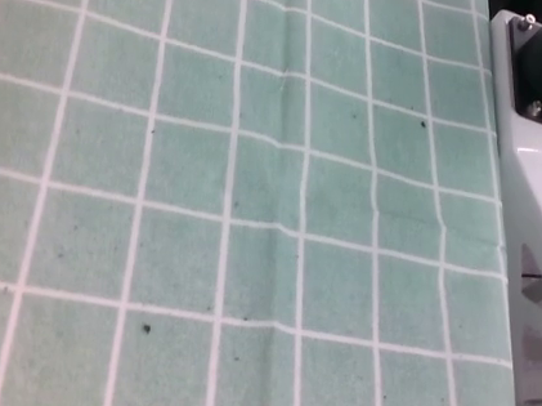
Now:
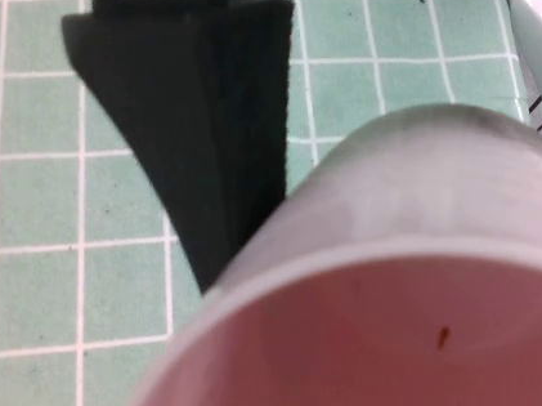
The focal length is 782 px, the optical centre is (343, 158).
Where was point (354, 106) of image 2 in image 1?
[347, 210]
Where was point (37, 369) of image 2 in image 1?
out of view
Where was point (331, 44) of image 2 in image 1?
[332, 141]
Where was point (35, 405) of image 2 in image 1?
out of view
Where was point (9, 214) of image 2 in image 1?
out of view
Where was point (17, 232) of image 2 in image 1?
out of view
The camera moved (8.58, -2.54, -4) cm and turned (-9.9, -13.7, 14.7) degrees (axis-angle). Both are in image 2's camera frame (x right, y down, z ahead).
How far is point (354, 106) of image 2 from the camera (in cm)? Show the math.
In image 1: (347, 210)
Lens distortion: small
Corrected for the turn = (347, 210) rotated by (9.9, 13.7, -14.7) degrees = (533, 47)
Shift in x = 533 - 354 = 179 px
Pixels from centre = 533 - 343 = 190 px
Depth = (focal length * move right - pixels from centre * move ahead) / shift = (782 * 8.58 - 190 * (-4)) / 179 = (6709.56 - (-760)) / 179 = 7469.56 / 179 = 41.7 cm
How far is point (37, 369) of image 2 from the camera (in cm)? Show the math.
In image 1: out of view, so can't triangulate
Depth ≈ 34.7 cm
